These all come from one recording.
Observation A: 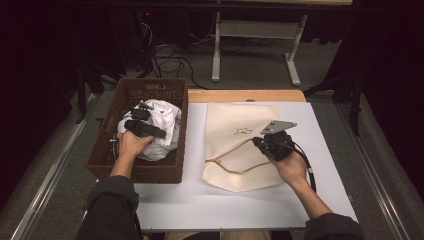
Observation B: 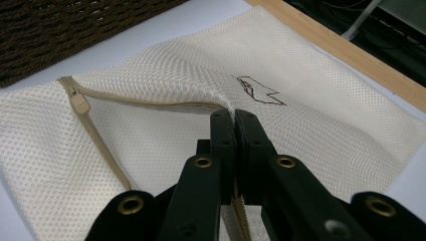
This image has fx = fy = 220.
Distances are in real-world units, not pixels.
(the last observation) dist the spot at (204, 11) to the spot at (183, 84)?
Between the spot at (204, 11) and the spot at (183, 84), the distance is 24.3 centimetres.
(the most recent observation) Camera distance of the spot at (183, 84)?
The estimated depth of the spot at (183, 84) from the camera is 15.7 centimetres.
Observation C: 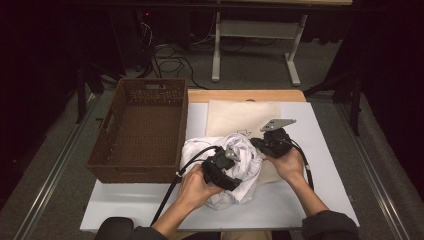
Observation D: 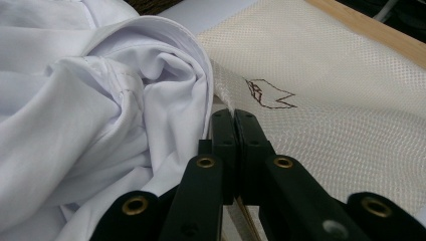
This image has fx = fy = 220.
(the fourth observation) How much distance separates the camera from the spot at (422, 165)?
The distance from the camera to the spot at (422, 165) is 19.9 centimetres.
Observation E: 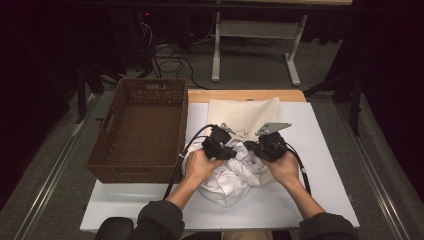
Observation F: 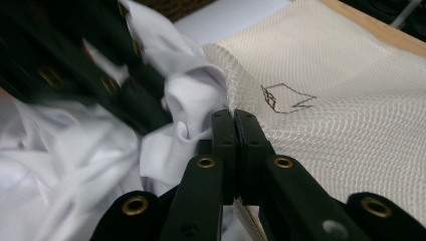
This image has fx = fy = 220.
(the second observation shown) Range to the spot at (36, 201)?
The spot at (36, 201) has a depth from the camera of 18.0 centimetres.
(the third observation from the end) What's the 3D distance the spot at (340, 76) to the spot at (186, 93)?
The real-world distance between the spot at (340, 76) and the spot at (186, 93) is approximately 21.3 centimetres.
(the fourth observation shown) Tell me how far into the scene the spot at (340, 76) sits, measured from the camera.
Measured from the camera, the spot at (340, 76) is 26.0 centimetres away.
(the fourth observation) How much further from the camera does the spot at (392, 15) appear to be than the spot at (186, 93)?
The distance from the camera to the spot at (392, 15) exceeds that to the spot at (186, 93) by 143.8 centimetres.
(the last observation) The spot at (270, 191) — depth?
The range from the camera to the spot at (270, 191) is 6.5 centimetres.
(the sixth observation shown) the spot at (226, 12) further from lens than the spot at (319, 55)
yes
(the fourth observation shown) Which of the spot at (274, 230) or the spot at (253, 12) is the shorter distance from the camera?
Between the spot at (253, 12) and the spot at (274, 230), the nearer to the camera turns out to be the spot at (274, 230).
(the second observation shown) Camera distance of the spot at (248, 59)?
The distance from the camera to the spot at (248, 59) is 30.4 centimetres.
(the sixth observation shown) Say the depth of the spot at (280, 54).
The depth of the spot at (280, 54) is 27.7 centimetres.
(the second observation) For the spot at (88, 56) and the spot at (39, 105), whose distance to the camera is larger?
Of the spot at (88, 56) and the spot at (39, 105), the more distant from the viewpoint is the spot at (88, 56).
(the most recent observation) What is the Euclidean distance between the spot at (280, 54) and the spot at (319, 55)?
Going straight from the spot at (280, 54) to the spot at (319, 55) covers 4.9 centimetres.
